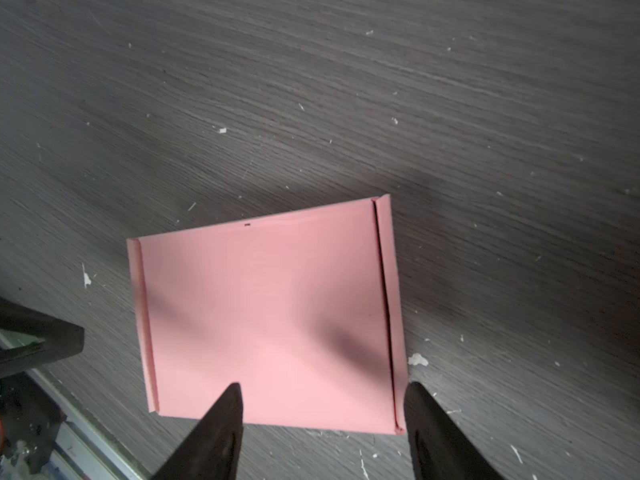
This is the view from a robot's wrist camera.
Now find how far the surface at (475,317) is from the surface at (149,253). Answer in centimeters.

Approximately 19.0 centimeters

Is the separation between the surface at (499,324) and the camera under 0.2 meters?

Yep

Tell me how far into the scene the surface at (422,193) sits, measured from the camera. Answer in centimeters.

Approximately 15.4 centimeters

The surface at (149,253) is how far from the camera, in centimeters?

Approximately 16.2 centimeters

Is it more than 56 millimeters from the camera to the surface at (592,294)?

Yep

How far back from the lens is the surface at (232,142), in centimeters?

Approximately 19.3 centimeters

